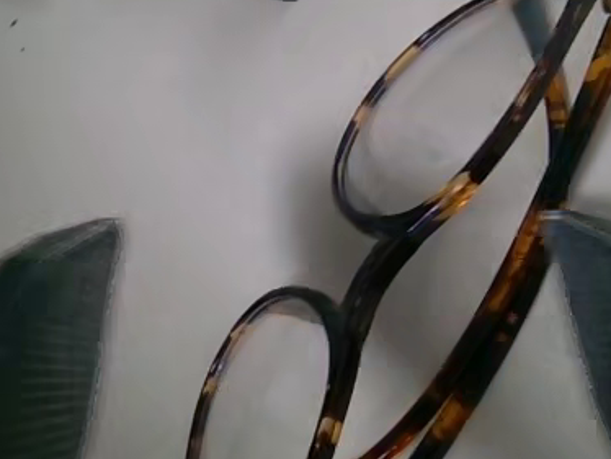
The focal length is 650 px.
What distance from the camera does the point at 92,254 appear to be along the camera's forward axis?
91 millimetres

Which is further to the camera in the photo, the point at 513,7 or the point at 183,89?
the point at 183,89

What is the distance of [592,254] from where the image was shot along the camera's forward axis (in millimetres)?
91

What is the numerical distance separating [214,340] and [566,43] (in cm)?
9.3

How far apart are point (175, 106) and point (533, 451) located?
0.12 metres

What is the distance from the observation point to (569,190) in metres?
0.12

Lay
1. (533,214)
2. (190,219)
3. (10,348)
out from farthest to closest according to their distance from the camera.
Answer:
(190,219), (533,214), (10,348)

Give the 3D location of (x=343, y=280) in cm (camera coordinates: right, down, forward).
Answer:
(0.8, 1.0, 13.5)

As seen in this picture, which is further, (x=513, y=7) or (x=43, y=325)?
(x=513, y=7)

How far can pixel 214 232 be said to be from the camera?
153 mm

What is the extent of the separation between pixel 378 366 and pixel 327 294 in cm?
1.8

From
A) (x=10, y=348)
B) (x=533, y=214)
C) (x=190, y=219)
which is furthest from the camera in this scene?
(x=190, y=219)

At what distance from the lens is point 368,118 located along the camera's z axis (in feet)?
0.47

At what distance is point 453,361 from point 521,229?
0.03m

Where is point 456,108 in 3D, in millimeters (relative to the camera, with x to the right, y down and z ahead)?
(31, -25, 132)

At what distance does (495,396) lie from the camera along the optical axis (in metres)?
0.11

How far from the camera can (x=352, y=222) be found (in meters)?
0.13

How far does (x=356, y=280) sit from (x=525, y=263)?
31mm

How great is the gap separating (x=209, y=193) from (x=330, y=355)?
5.5 centimetres

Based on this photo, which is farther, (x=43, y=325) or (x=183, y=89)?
(x=183, y=89)

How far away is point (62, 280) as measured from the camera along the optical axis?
80mm

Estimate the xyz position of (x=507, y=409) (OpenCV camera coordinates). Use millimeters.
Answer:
(34, 30, 112)

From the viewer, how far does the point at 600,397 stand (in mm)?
90
